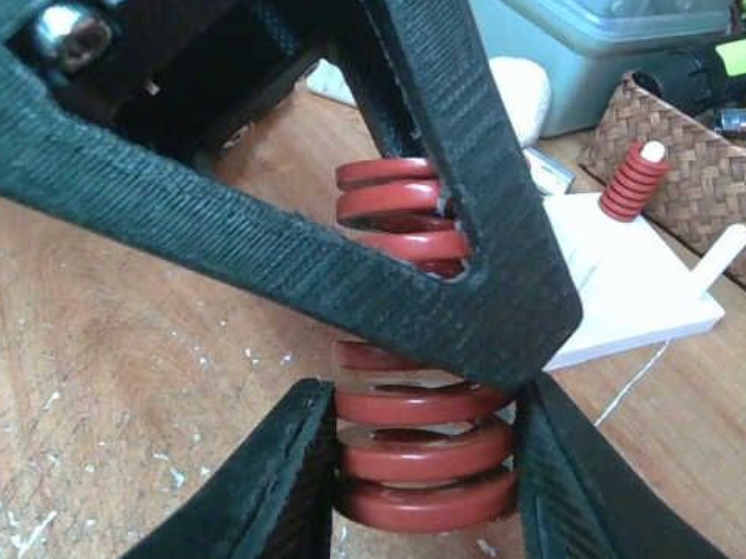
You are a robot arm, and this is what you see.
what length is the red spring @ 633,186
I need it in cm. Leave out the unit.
6.1
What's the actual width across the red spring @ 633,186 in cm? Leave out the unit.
2.8
